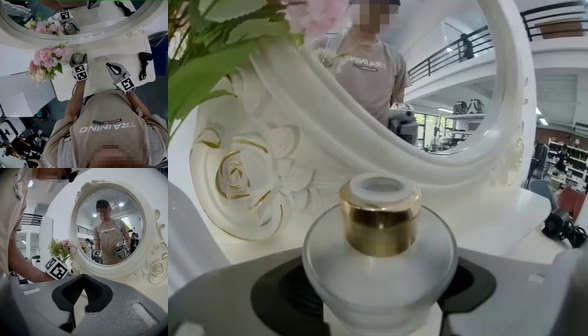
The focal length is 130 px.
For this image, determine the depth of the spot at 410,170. roughly 0.136 m
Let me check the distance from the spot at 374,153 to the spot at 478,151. roughly 0.196 m
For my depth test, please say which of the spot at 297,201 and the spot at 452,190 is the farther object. the spot at 452,190
